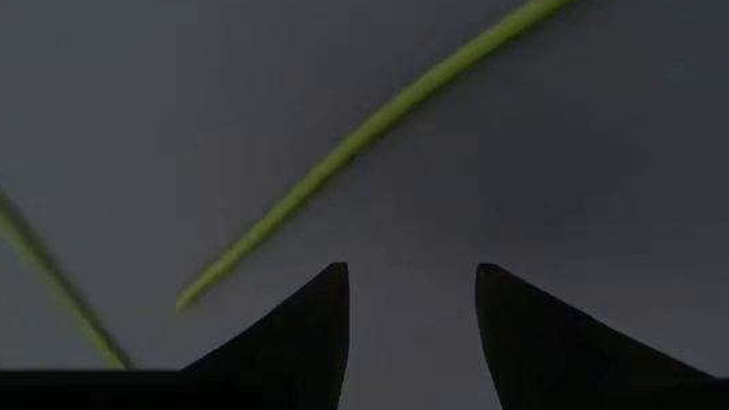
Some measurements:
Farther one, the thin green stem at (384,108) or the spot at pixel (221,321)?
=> spot at pixel (221,321)
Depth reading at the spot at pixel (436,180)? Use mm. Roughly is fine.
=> 117
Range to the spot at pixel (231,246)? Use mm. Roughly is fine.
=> 149
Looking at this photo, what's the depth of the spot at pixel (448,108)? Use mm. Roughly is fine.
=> 108
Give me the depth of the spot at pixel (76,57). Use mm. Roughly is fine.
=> 132
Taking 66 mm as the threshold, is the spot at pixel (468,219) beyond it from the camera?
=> yes
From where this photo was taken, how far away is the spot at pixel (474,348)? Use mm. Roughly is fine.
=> 139
